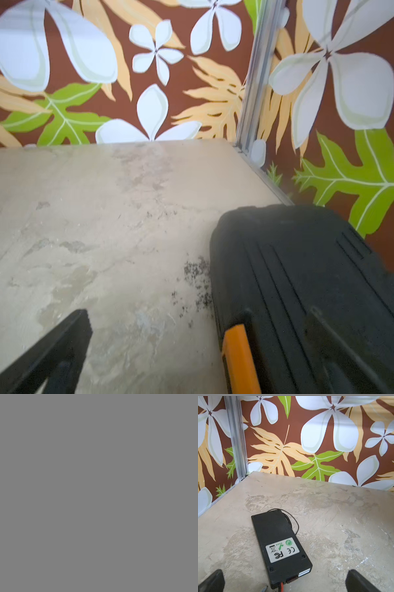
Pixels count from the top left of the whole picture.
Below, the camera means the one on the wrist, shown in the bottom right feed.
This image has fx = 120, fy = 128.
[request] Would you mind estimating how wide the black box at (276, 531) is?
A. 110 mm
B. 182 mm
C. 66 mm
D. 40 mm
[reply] C
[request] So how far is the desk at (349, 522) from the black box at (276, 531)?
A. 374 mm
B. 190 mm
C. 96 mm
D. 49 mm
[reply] B
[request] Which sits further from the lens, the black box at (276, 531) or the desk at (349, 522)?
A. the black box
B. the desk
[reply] B
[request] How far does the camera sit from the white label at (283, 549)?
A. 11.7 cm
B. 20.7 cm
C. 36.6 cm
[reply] B
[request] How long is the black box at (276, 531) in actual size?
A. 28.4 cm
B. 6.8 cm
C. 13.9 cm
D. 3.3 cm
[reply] C
